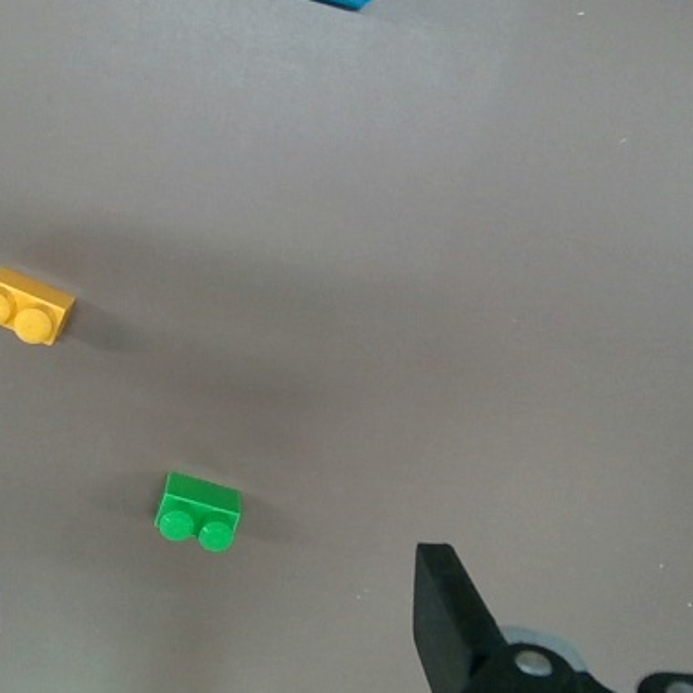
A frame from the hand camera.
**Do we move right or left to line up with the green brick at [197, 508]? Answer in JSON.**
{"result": "left"}

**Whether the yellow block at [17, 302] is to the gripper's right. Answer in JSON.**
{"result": false}

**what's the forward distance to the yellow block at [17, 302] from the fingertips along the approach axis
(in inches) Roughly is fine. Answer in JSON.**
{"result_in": 14}

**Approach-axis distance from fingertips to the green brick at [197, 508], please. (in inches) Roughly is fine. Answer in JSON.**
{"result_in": 15}

